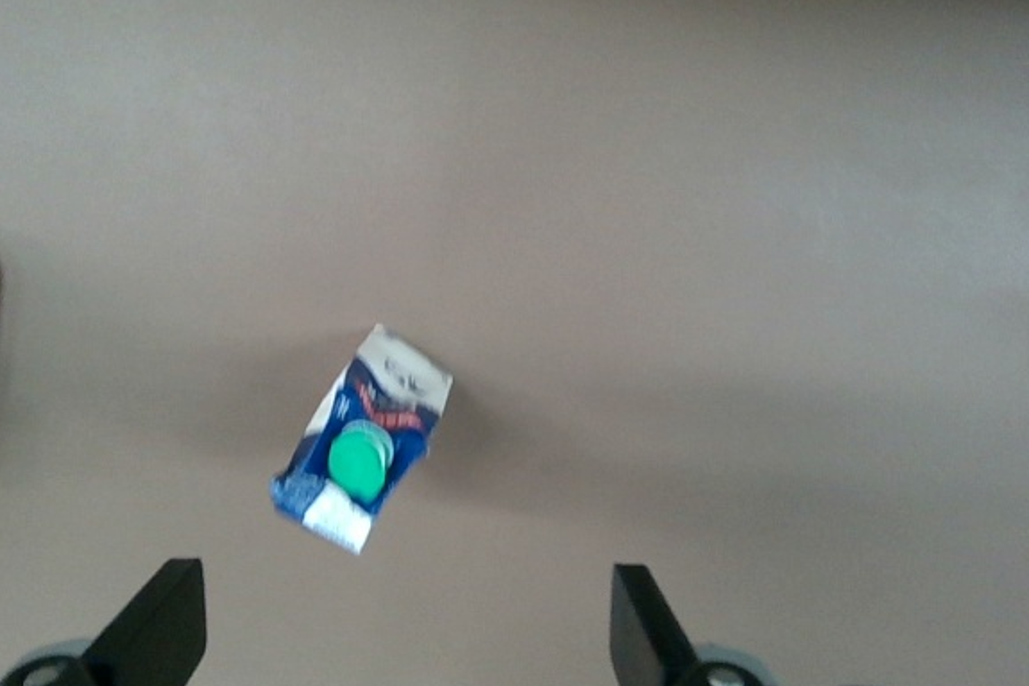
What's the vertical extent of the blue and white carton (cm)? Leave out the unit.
19.5
